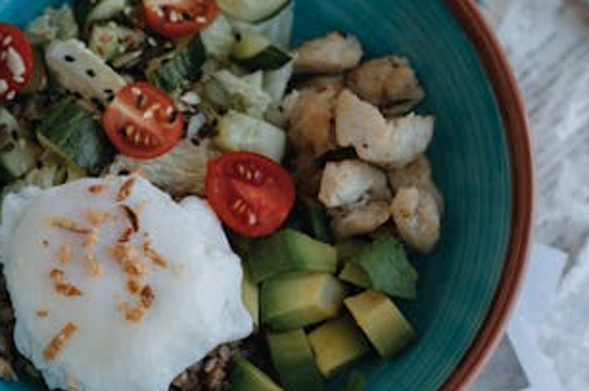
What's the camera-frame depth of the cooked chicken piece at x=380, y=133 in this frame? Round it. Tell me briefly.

Looks like 0.60 m.

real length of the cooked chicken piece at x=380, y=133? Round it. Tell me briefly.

Roughly 0.03 m at its longest.

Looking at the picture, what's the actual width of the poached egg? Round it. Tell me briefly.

Looks like 0.07 m.

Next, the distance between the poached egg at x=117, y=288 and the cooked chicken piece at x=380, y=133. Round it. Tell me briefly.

About 0.09 m.

